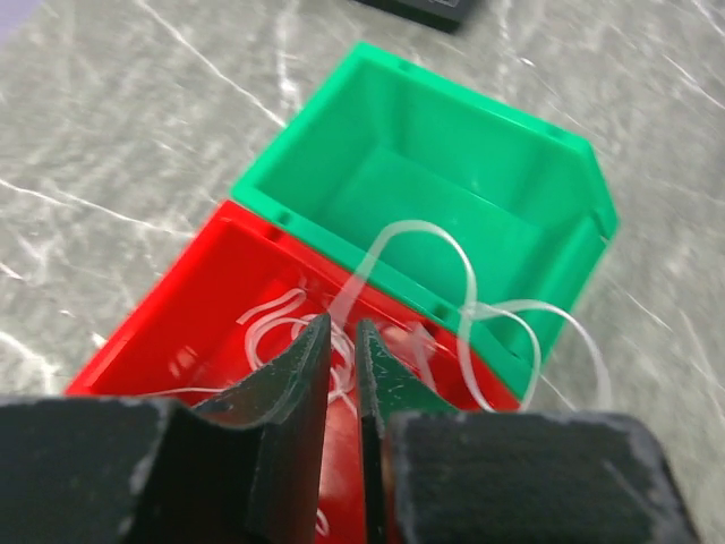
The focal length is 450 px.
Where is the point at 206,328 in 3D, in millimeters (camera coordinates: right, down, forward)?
(-88, 30, 252)

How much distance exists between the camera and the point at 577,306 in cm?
27.1

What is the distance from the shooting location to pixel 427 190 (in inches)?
11.98

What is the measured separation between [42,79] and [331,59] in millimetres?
252

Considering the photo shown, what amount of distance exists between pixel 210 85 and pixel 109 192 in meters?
0.117

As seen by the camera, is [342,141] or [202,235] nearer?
[202,235]

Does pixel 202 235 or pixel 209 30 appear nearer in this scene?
pixel 202 235

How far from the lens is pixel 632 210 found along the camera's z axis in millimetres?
289

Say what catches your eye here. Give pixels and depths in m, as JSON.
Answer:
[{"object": "green plastic bin", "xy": [453, 192], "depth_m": 0.302}, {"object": "bright red plastic bin", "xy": [171, 329], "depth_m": 0.227}]

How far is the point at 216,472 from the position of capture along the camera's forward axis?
48 mm

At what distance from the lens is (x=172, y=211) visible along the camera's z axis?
0.320 m

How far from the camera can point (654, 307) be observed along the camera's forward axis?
26.6 centimetres

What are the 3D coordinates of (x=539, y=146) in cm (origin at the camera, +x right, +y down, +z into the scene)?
(9.3, -6.7, 23.0)

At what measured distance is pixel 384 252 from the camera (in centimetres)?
29.1

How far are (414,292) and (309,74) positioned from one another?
237 mm

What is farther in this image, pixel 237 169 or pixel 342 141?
pixel 237 169

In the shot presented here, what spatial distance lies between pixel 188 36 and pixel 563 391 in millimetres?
401

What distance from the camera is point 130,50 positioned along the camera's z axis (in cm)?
38.0
